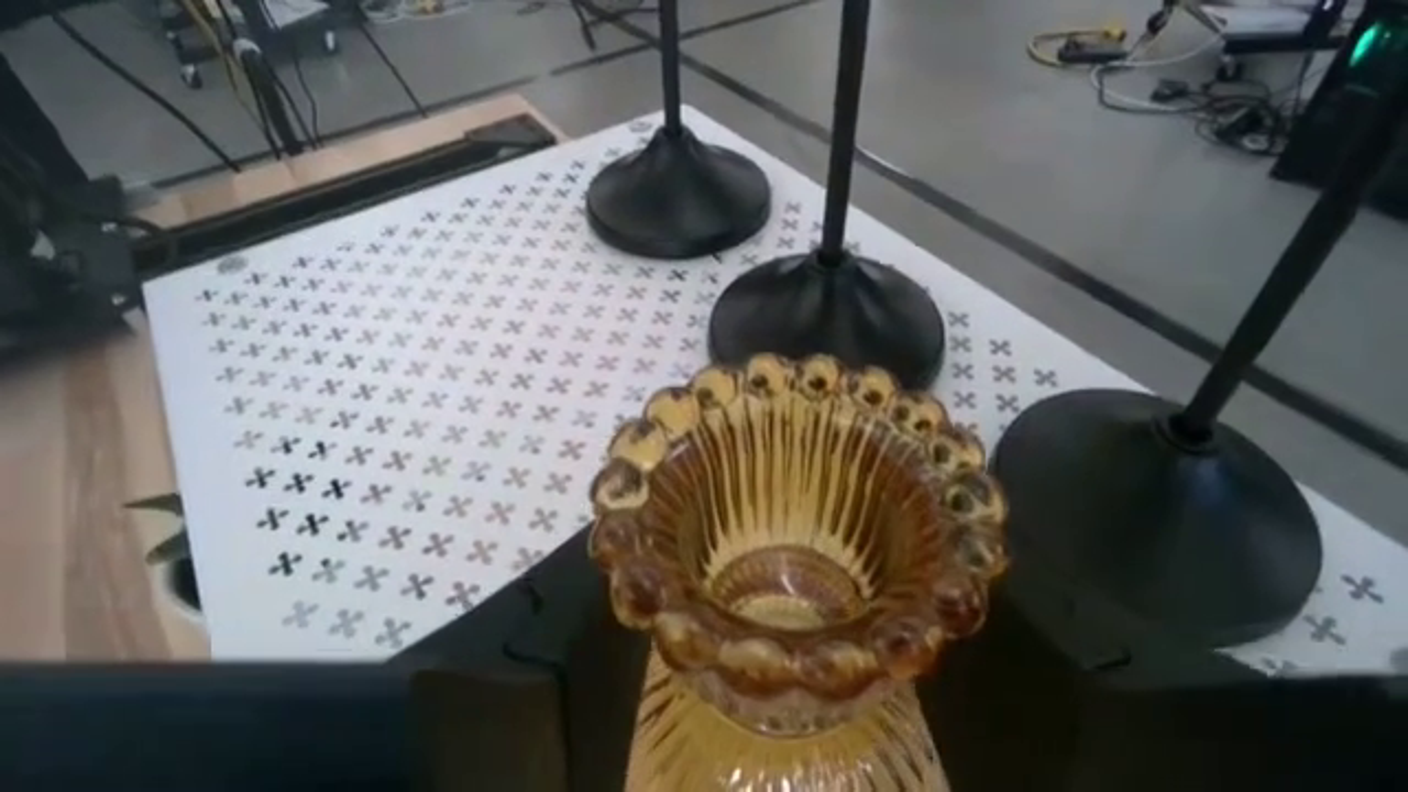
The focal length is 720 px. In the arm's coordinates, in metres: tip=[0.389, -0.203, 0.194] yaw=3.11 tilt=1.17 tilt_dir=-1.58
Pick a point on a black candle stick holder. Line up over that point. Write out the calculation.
Black candle stick holder: pixel (683, 196)
Going straight down, the gripper lands at: (773, 522)
Error right in the picture ≈ -0.019 m
Error up in the picture ≈ 0.161 m
Picture right, in the arm's axes = (cos(yaw), sin(yaw)) = (cos(3.11), sin(3.11)) = (-1.000, 0.032)
Picture up, in the arm's axes = (-sin(yaw), cos(yaw)) = (-0.032, -1.000)
Move = error right · picture right + error up · picture up = -0.019 · (-1.000, 0.032) + 0.161 · (-0.032, -1.000) = (0.014, -0.162) m
Goal = tip + move = (0.389, -0.203) + (0.014, -0.162) = (0.403, -0.365) m
Length of the move = √(0.014² + (-0.162)²) = 0.163 m
Lined up to begin with (within 0.02 m)? 0.163 ≥ 0.02, so no
